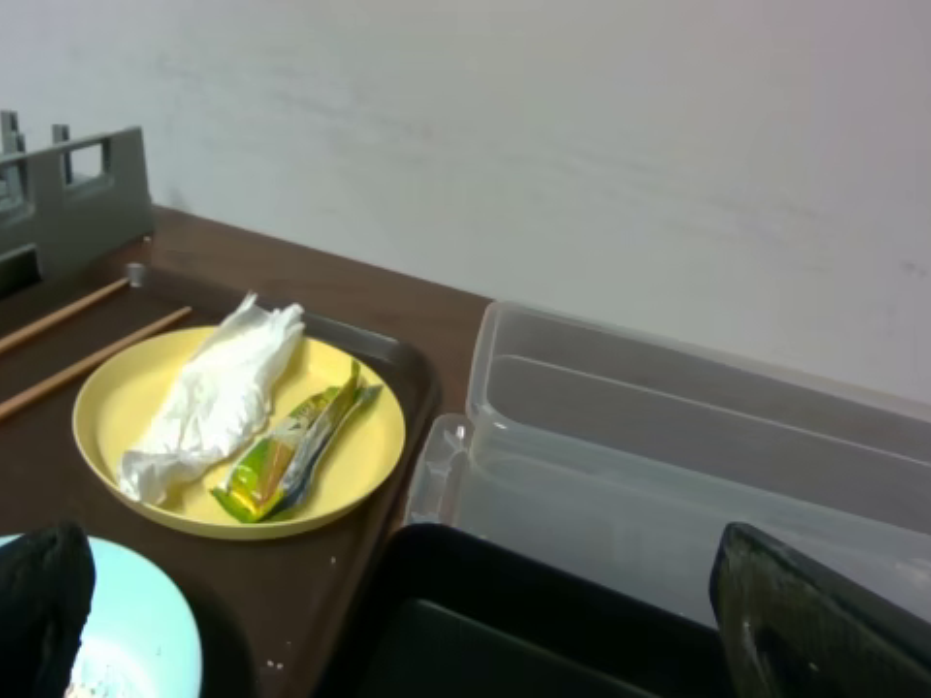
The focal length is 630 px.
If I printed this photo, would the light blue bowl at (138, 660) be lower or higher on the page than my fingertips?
lower
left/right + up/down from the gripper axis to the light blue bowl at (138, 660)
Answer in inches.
left by 3.7, down by 5.1
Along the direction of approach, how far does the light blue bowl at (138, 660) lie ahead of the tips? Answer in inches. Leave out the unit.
3.5
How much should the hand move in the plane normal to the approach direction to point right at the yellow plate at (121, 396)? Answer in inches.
left by 6.5, down by 4.4
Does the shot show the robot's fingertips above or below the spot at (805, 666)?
above
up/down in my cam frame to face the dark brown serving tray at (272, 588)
down
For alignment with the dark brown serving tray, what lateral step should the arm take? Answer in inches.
left by 2.2
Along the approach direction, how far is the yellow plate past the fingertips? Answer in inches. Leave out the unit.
10.0
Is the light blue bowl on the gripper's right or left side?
left
